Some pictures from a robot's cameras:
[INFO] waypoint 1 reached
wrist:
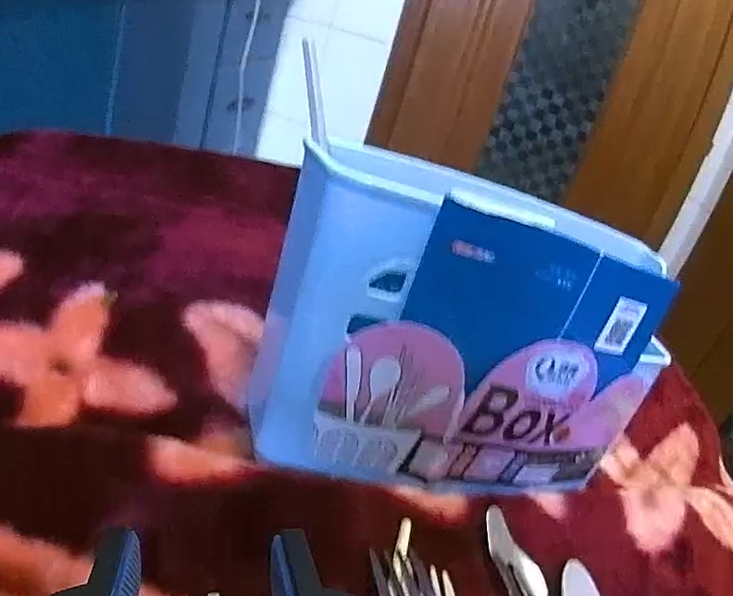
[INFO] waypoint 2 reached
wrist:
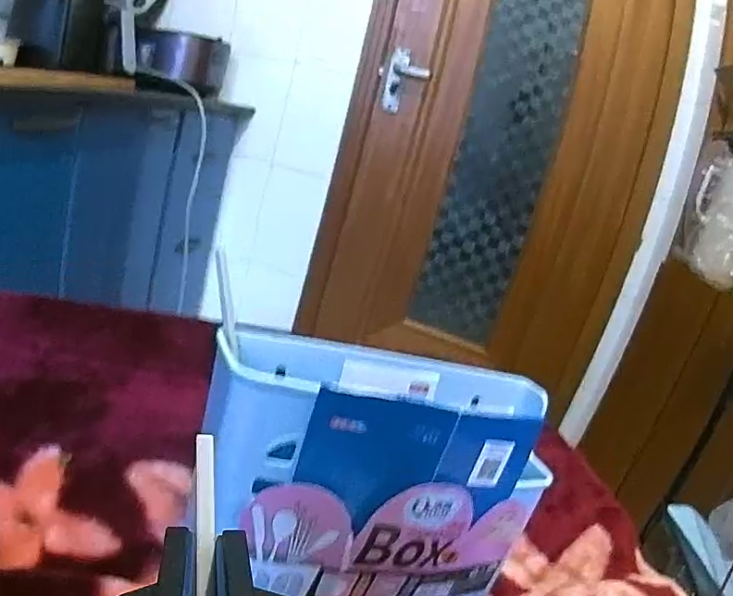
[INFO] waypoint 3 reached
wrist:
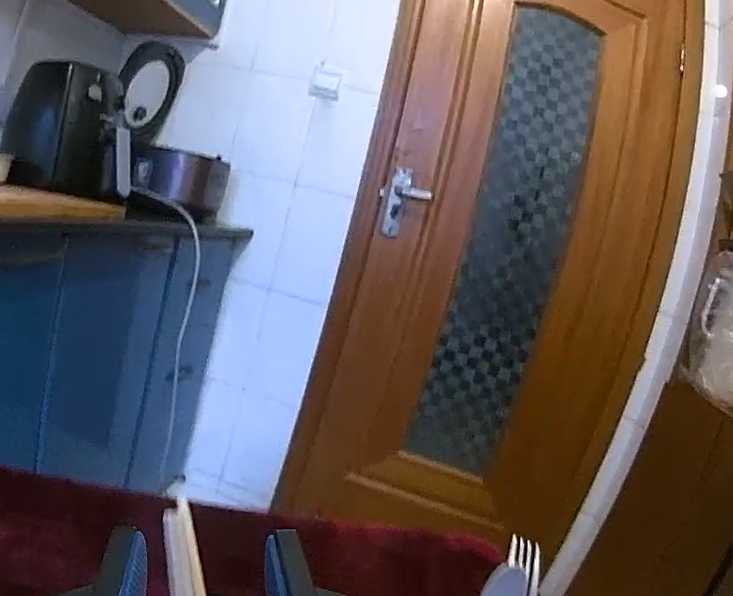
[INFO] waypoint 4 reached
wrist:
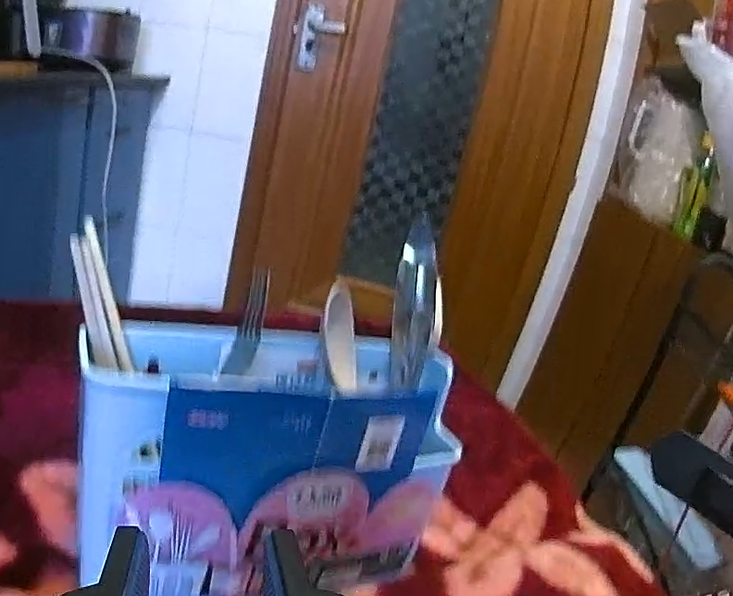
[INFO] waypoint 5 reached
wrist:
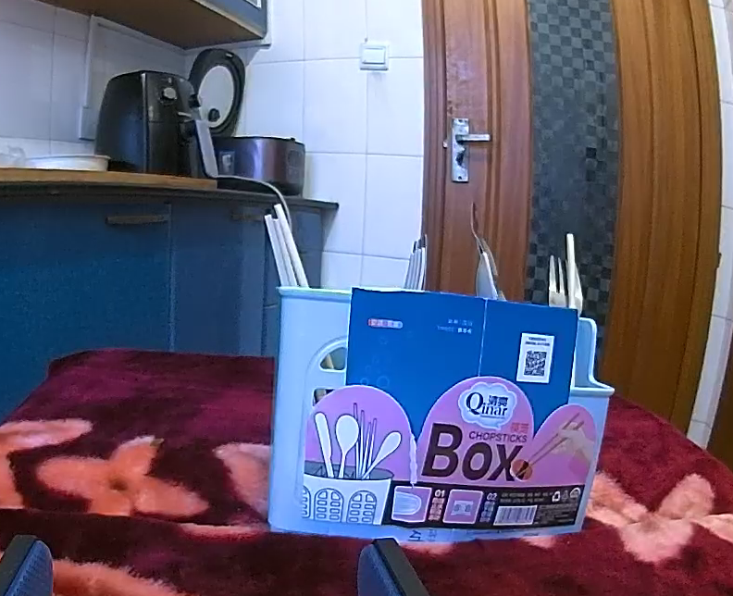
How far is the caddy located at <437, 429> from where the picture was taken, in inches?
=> 10.4 inches
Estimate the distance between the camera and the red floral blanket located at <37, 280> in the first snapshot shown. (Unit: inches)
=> 10.1 inches
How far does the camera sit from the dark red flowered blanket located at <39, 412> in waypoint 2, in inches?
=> 12.5 inches
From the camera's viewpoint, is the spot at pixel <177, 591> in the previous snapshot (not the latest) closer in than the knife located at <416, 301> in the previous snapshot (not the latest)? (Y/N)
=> Y
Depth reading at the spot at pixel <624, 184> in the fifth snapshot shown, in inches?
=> 57.3 inches
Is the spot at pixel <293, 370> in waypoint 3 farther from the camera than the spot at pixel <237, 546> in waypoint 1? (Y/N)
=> Y
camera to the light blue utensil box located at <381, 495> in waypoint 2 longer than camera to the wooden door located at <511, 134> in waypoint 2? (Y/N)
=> N
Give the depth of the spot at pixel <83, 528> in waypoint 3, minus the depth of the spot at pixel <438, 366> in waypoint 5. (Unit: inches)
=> 4.1 inches
